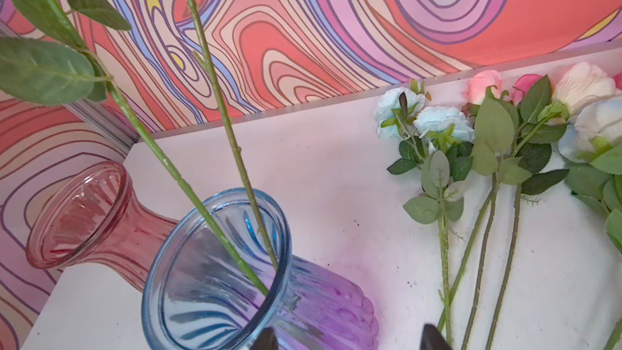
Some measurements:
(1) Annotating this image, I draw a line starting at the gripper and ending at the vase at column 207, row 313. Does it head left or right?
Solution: left
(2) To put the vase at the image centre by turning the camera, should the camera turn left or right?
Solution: left
